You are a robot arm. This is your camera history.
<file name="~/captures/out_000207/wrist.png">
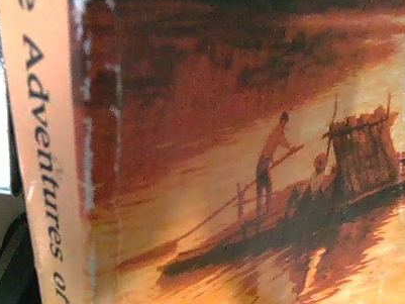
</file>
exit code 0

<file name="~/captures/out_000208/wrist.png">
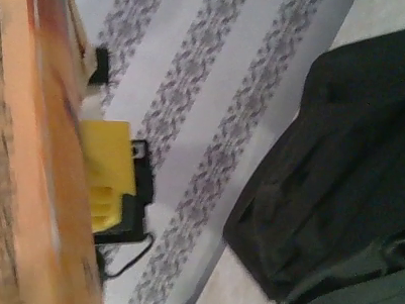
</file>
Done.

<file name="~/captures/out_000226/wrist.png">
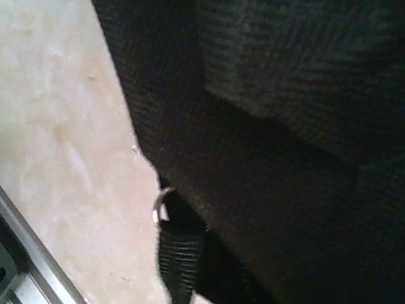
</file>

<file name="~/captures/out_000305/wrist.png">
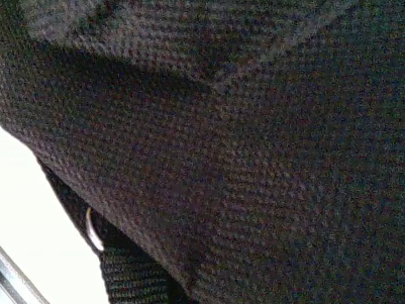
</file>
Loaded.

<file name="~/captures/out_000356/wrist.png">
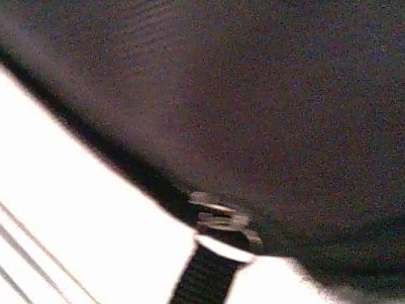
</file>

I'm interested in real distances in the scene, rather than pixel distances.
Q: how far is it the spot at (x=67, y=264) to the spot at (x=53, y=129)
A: As the crow flies, the spot at (x=67, y=264) to the spot at (x=53, y=129) is 9 cm.
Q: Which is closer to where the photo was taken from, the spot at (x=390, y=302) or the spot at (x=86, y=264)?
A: Between the spot at (x=390, y=302) and the spot at (x=86, y=264), the one more in the foreground is the spot at (x=390, y=302).
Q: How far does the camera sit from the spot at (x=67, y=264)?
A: The scene depth at the spot at (x=67, y=264) is 25 cm.
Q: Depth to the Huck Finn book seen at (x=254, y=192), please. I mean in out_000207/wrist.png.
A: The Huck Finn book seen at (x=254, y=192) is at a depth of 7 cm.
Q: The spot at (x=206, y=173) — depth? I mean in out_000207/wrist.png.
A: The spot at (x=206, y=173) appears at a camera distance of 7 cm.
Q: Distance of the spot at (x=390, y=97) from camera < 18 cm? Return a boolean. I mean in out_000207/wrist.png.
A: True
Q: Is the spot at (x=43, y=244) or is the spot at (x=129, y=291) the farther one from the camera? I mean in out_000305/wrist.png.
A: Measured from the camera, the farther of the spot at (x=43, y=244) and the spot at (x=129, y=291) is the spot at (x=43, y=244).
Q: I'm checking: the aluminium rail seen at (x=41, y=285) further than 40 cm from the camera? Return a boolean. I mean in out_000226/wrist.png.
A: False
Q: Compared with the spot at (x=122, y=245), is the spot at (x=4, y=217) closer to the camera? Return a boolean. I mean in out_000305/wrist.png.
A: False
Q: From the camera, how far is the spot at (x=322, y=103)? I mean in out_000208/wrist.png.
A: In camera coordinates, the spot at (x=322, y=103) has a depth of 49 cm.
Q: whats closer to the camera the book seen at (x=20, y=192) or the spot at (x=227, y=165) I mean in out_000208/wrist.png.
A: Of the book seen at (x=20, y=192) and the spot at (x=227, y=165), nearest the camera position is the book seen at (x=20, y=192).
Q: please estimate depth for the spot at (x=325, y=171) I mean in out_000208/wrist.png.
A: The spot at (x=325, y=171) sits 38 cm from the camera.
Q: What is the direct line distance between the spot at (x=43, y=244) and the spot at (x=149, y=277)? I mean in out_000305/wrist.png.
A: Measured in 3D, the distance from the spot at (x=43, y=244) to the spot at (x=149, y=277) is 19 cm.
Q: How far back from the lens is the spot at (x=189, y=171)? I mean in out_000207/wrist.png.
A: The spot at (x=189, y=171) is at a depth of 6 cm.
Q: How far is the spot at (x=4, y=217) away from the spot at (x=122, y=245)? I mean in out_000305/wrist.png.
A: The spot at (x=4, y=217) and the spot at (x=122, y=245) sit about 21 cm from each other.
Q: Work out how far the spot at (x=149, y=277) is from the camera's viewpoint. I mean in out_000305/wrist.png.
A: The spot at (x=149, y=277) has a depth from the camera of 7 cm.
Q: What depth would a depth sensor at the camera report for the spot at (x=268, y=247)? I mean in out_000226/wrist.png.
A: From where the picture was taken, the spot at (x=268, y=247) is about 6 cm away.
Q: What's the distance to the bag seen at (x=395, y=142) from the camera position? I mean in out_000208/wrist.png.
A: The scene depth at the bag seen at (x=395, y=142) is 35 cm.
